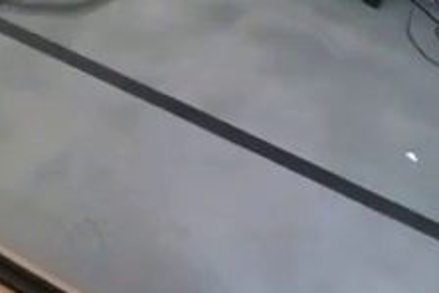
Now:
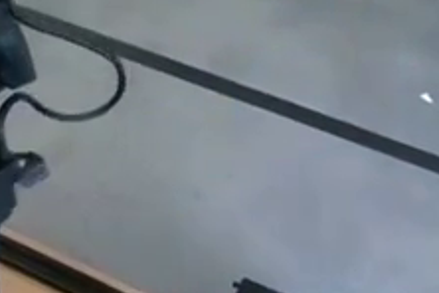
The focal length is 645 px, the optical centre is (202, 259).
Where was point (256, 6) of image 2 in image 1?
[254, 54]
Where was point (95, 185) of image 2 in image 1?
[82, 210]
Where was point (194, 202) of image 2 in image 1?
[178, 237]
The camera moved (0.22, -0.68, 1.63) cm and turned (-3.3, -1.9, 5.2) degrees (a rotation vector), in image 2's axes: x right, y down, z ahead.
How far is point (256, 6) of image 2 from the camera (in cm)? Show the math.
In image 1: (254, 54)
Lens distortion: small
With the camera's turn undone = (254, 54) rotated by (3.3, 1.9, -5.2) degrees = (256, 7)
Shift in y = 7 - 6 = 1 px, too small to triangulate
Depth ≈ 232.3 cm
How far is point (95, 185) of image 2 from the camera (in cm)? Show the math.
In image 1: (82, 210)
Lens distortion: small
With the camera's turn undone = (82, 210) rotated by (3.3, 1.9, -5.2) degrees = (98, 183)
Shift in x = 98 - 95 = 3 px, too small to triangulate
Depth ≈ 179.3 cm
